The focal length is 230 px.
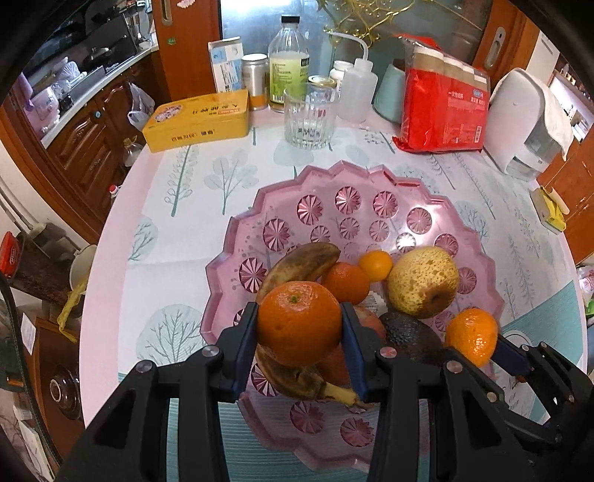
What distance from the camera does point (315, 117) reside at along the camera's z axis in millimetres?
291

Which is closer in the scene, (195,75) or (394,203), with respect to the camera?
(394,203)

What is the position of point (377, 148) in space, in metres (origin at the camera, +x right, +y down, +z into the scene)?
(0.140, -0.177, 0.347)

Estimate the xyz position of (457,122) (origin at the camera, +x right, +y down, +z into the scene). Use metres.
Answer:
(0.304, -0.243, 0.298)

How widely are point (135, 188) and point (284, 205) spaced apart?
0.255m

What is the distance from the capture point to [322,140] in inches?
12.96

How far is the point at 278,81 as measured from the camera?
1.031 feet

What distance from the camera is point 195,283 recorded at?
225 mm

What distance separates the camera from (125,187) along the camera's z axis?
0.929 ft

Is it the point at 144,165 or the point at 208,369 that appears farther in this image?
the point at 144,165

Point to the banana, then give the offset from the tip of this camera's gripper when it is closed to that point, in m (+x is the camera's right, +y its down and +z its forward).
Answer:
[297,264], offset (0.001, -0.025, 0.050)

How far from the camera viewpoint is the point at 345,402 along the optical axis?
13.1 cm

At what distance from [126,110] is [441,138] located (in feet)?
5.320

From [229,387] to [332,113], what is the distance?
0.349 meters

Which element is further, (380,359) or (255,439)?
(255,439)

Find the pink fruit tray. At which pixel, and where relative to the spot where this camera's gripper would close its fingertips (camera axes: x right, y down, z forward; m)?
[356,193], offset (0.064, -0.096, 0.099)

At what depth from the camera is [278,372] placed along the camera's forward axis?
132 mm

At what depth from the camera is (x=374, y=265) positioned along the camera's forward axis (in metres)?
0.210

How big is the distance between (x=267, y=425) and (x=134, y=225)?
282 millimetres
